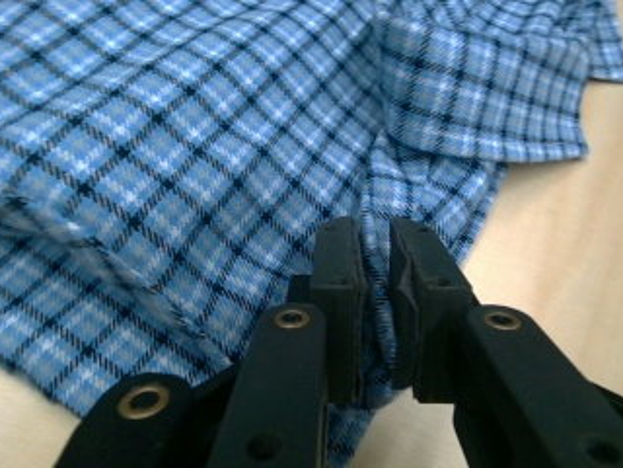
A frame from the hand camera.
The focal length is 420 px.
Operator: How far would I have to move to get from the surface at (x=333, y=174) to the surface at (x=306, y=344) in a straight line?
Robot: approximately 8.1 centimetres
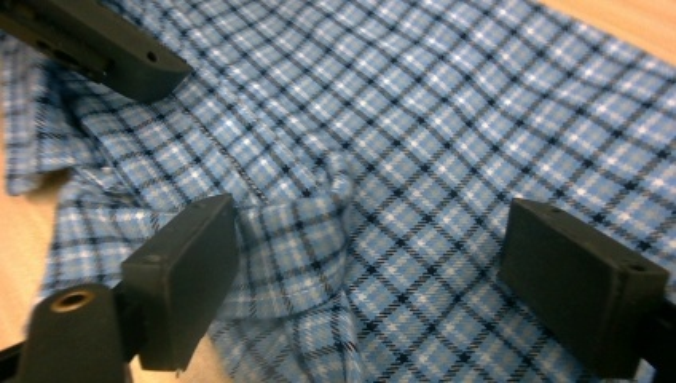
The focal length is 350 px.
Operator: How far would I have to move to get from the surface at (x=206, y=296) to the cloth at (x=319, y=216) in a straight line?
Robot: approximately 3.7 centimetres
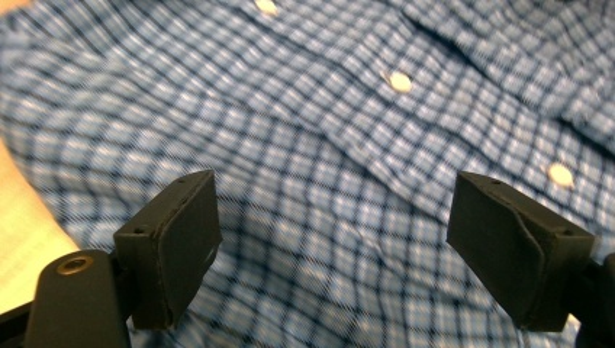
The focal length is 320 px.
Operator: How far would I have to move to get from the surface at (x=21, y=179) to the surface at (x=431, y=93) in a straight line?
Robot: approximately 18.6 centimetres
